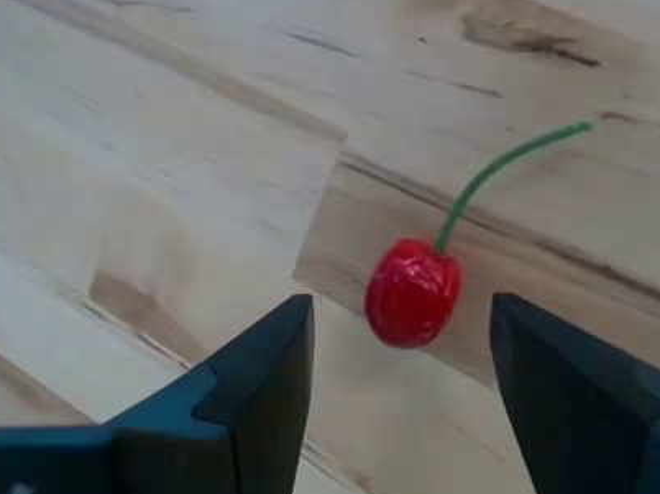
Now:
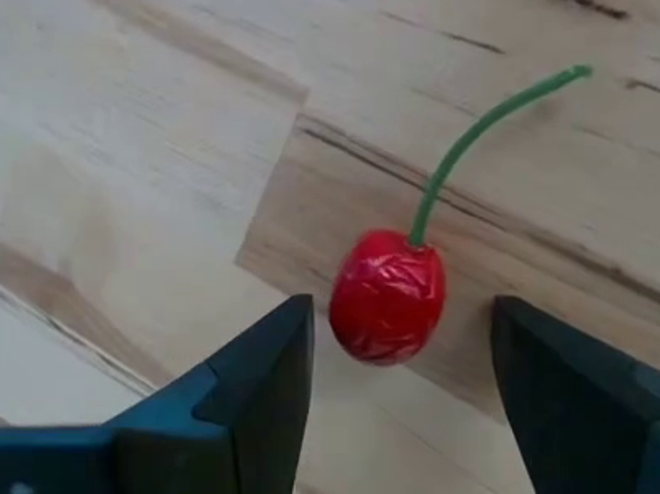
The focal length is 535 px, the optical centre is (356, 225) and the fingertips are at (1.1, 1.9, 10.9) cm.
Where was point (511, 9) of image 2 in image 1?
[507, 62]
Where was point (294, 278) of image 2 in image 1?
[341, 286]
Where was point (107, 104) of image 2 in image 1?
[187, 152]
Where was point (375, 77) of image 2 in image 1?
[402, 121]
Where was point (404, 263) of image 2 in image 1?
[427, 266]
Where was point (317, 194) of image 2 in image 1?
[357, 216]
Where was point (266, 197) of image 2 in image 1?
[315, 221]
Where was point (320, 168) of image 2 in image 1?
[358, 194]
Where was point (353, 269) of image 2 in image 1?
[384, 271]
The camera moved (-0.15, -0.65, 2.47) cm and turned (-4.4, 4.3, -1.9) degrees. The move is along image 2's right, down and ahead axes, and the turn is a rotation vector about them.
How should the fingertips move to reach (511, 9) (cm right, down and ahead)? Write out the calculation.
In image 1: (507, 62)
Lens distortion: small
With the camera's turn undone = (507, 62) rotated by (4.4, -4.3, 1.9) degrees = (474, 24)
Parallax in x = 474 − 511 = -37 px
Pixels from centre = 474 − 356 = 118 px
Depth = (focal length × move right − pixels from centre × move ahead) / parallax = (535 × (-0.15) − 118 × 2.47) / (-37) = (-80.25 − 291.46) / (-37) = -371.71 / (-37) = 10.0 cm
Right of the camera = (x − centre x) × depth / focal length = (511 − 356) × 10.0 / 535 = 2.9 cm
Down from the camera = (y − centre y) × depth / focal length = (9 − 225) × 10.0 / 535 = -4.0 cm
Offset = (right, down, depth) − fingertips = (2.9, -4.0, 10.0) − (1.1, 1.9, 10.9) = (1.8, -5.9, -0.9) cm
Is that point where the fingertips would close? no
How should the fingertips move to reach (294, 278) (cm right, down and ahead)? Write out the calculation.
In image 1: (341, 286)
Lens distortion: small
With the camera's turn undone = (341, 286) rotated by (4.4, -4.3, 1.9) degrees = (300, 244)
Parallax in y = 244 − 278 = -34 px
Pixels from centre = 244 − 225 = 19 px
Depth = (focal length × move down − pixels from centre × move ahead) / parallax = (535 × (-0.65) − 19 × 2.47) / (-34) = (-347.75 − 46.93) / (-34) = -394.68 / (-34) = 11.6 cm
Right of the camera = (x − centre x) × depth / focal length = (294 − 356) × 11.6 / 535 = -1.3 cm
Down from the camera = (y − centre y) × depth / focal length = (278 − 225) × 11.6 / 535 = 1.1 cm
Offset = (right, down, depth) − fingertips = (-1.3, 1.1, 11.6) − (1.1, 1.9, 10.9) = (-2.4, -0.8, 0.7) cm
Is that point where the fingertips would close? maybe
